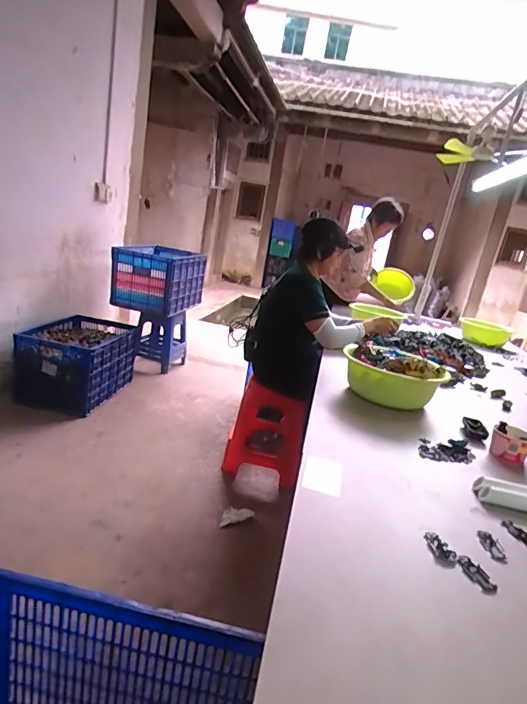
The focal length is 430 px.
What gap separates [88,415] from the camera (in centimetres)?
224.1

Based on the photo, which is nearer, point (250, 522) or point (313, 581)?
point (313, 581)

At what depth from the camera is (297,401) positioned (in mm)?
2076

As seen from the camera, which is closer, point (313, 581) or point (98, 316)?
point (313, 581)

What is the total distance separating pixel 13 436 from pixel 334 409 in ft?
5.349

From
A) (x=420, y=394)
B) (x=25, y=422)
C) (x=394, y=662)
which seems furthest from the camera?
(x=25, y=422)

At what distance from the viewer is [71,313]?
8.638 feet

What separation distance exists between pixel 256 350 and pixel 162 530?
2.769 feet

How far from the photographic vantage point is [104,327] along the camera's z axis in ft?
9.039

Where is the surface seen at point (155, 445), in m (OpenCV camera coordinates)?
(-0.533, 0.461, 2.129)

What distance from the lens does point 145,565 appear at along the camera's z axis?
1466 millimetres

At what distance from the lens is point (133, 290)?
277.6 centimetres

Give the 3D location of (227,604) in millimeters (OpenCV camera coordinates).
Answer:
(-119, 826, 1417)

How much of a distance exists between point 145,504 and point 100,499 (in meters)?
0.175

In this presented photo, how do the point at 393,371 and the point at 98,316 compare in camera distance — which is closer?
the point at 393,371

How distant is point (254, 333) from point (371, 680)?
1578 mm

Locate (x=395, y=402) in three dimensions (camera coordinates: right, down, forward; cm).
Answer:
(38.2, 14.5, 124.8)

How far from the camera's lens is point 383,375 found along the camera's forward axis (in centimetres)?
123.8

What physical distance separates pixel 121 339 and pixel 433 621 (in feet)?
7.201

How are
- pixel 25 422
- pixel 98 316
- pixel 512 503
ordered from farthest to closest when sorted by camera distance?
pixel 98 316
pixel 25 422
pixel 512 503

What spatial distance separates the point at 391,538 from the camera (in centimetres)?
69.7

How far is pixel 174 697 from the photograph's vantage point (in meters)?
0.902

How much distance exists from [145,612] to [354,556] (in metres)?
0.470
